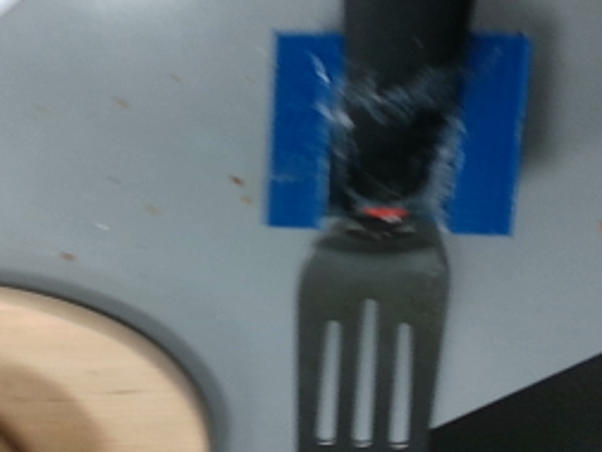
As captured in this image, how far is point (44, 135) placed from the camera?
0.20 meters

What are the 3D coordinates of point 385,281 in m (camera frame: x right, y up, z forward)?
(0.024, -0.015, 0.204)

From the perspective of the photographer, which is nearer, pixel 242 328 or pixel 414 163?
pixel 414 163

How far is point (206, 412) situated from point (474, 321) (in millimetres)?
87

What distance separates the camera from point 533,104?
186 millimetres

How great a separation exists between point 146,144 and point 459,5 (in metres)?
0.10

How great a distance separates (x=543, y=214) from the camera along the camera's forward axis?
19.8 centimetres

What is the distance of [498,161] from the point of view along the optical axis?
14.4cm

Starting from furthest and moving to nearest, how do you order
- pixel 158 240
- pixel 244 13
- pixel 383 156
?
pixel 158 240, pixel 244 13, pixel 383 156

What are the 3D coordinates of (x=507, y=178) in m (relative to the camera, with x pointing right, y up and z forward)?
(0.040, 0.009, 0.145)

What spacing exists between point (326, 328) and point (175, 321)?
0.150 feet

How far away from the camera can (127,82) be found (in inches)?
7.51

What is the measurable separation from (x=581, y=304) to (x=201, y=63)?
4.90 inches

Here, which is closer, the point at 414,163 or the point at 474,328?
the point at 414,163

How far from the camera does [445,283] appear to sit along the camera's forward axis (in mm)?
204

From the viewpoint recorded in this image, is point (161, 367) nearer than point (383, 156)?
No

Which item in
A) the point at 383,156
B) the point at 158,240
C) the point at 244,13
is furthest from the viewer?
the point at 158,240

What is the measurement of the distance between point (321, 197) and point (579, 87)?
0.259 ft

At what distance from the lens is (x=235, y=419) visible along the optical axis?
0.770 ft

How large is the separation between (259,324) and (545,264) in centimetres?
8.3

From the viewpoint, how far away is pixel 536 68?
18.2 cm

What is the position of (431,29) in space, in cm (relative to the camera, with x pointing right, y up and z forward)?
(2.2, 3.3, 12.6)

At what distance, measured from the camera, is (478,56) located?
0.14 meters
